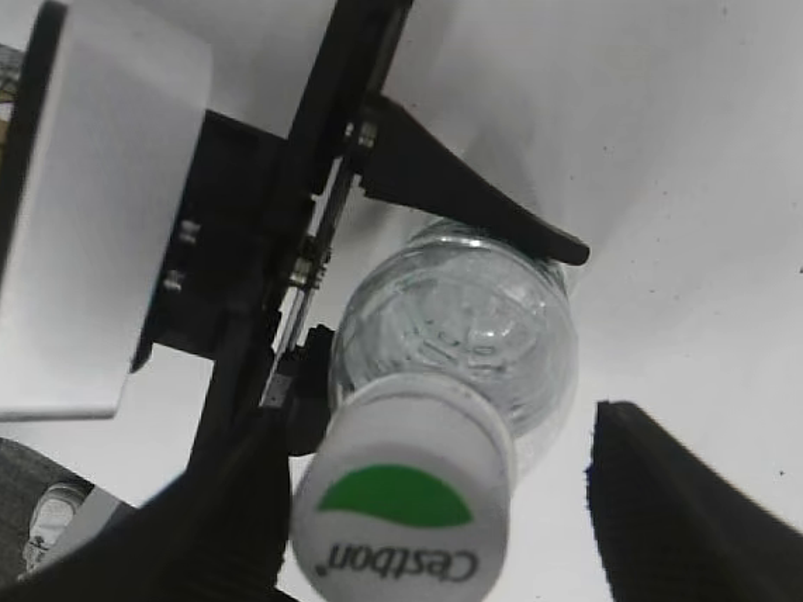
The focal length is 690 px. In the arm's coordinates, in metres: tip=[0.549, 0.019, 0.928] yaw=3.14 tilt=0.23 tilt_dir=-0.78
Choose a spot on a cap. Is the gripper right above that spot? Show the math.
Cap: at (401, 516)
Where the gripper would land: (442, 455)
Gap right in the image ≈ -0.002 m
Gap up in the image ≈ 0.006 m, after correcting for the viewing angle (in raw pixels, the point is below the landing spot)
Image right, in the arm's axes = (cos(yaw), sin(yaw)) = (cos(3.14), sin(3.14)) = (-1.000, 0.002)
Image up, in the arm's axes = (-sin(yaw), cos(yaw)) = (-0.002, -1.000)
Move = gap right × image right + gap up × image up = -0.002 × (-1.000, 0.002) + 0.006 × (-0.002, -1.000) = (0.002, -0.006) m
New position = tip + move = (0.549, 0.019) + (0.002, -0.006) = (0.551, 0.013) m
Length of the move = √(0.002² + (-0.006)²) = 0.006 m
Lined up (within 0.02 m)? 0.006 < 0.02, so yes
